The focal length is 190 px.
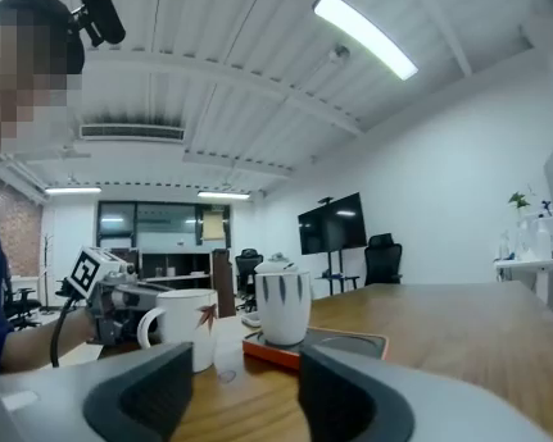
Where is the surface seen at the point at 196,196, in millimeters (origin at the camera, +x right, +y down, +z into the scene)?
(-2015, -668, 4706)

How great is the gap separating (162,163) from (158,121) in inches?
43.86

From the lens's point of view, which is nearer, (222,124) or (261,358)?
(261,358)

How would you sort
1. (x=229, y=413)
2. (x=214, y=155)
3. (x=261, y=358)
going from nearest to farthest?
(x=229, y=413) < (x=261, y=358) < (x=214, y=155)

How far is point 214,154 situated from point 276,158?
1.249 meters

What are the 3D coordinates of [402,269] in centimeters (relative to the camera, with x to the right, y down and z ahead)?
(166.3, 58.3, 230.5)

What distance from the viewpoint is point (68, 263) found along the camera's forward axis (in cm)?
278.3

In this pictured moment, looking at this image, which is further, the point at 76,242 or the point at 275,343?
the point at 76,242

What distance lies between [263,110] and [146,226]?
12.159 ft

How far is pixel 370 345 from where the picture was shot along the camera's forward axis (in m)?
0.203

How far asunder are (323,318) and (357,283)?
2634 millimetres

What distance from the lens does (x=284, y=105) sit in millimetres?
2606

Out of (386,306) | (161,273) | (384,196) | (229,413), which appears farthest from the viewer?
(384,196)

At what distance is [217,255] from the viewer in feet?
6.712

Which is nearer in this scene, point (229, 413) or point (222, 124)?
point (229, 413)

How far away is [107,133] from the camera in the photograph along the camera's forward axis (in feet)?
6.492

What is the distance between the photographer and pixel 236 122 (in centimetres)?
282.6

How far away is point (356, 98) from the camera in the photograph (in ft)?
8.154

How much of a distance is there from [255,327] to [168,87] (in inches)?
107.02

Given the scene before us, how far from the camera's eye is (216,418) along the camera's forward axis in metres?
0.101

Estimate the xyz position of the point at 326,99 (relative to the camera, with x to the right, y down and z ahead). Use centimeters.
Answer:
(71.8, -168.9, 252.5)

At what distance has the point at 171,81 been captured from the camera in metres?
1.847

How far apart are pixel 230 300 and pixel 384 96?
3378mm
